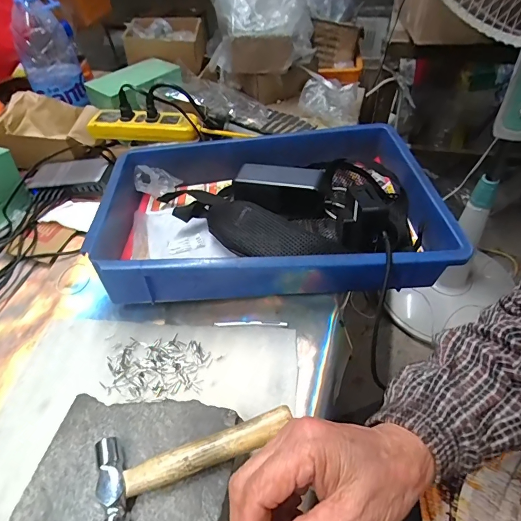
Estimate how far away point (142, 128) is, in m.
0.62
